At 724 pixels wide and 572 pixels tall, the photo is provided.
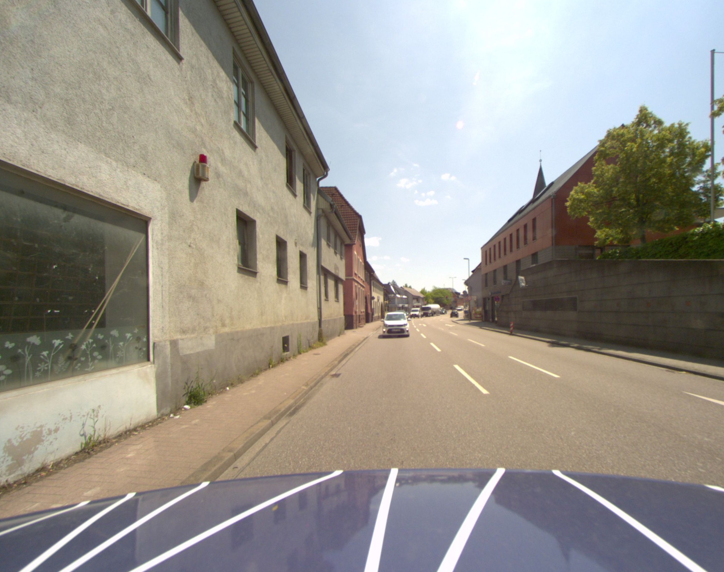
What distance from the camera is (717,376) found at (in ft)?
21.4

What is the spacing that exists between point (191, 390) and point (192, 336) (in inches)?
31.9

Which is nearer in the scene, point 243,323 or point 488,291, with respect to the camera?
point 243,323

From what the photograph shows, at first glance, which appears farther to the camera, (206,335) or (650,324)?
(650,324)

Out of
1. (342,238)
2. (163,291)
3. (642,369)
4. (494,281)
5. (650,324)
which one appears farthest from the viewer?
(494,281)

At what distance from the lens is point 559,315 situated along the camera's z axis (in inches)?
634

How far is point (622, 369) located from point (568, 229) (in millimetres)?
16239

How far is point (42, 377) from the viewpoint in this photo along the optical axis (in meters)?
3.23

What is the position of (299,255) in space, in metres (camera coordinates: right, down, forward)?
(-2.07, -1.02, 11.21)

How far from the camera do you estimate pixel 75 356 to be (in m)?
4.01

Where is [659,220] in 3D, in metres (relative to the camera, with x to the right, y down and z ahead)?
(12.92, -2.83, 12.60)

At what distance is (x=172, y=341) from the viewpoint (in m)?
4.74

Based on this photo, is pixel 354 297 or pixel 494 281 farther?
pixel 494 281

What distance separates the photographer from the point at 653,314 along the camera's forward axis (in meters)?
9.79

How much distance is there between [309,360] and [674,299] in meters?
11.8

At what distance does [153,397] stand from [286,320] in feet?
17.0

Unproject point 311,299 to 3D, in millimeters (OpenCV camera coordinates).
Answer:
(-1865, 561, 12295)

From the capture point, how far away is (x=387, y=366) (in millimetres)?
9300

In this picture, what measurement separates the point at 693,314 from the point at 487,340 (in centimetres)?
893

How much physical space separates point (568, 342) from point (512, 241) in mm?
17680

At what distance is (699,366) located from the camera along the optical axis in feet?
24.9

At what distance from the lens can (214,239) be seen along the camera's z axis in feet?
19.7

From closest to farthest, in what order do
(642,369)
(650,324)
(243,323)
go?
(243,323), (642,369), (650,324)
